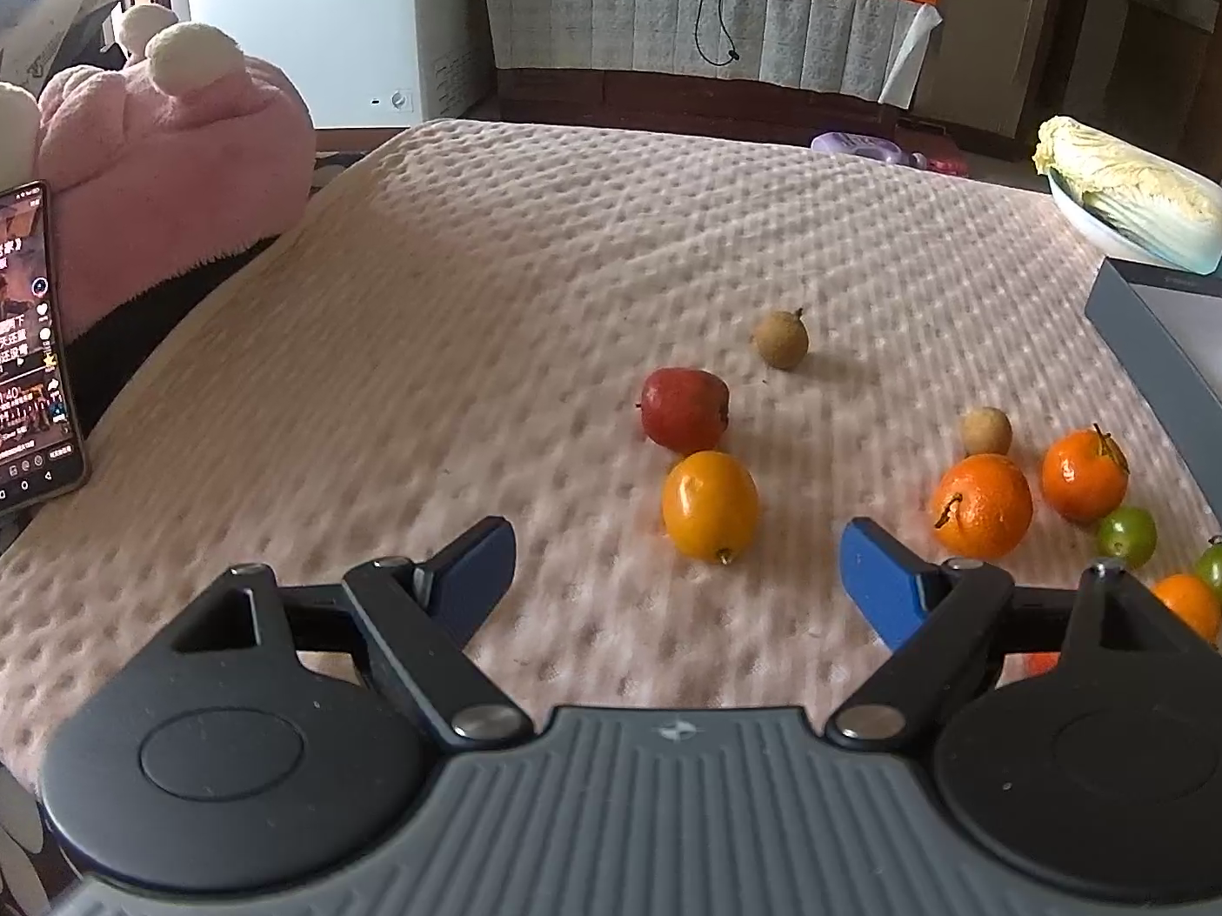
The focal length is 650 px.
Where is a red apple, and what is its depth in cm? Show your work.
Pixel: (684, 408)
Endpoints: (639, 412), (728, 412)
Apparent size = 728 - 639 = 89 px
Real size ≈ 3.4 cm
Depth = focal length × real size / apparent size = 650 × 3.4 / 89 = 24.8 cm
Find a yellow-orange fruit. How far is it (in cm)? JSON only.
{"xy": [709, 505], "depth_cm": 20.6}
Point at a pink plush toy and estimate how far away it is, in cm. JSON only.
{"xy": [159, 180], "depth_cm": 25.1}
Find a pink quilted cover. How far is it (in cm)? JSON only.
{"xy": [509, 319], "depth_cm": 31.3}
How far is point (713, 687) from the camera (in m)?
0.183
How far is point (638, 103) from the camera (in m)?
1.708
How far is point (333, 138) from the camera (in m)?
0.521
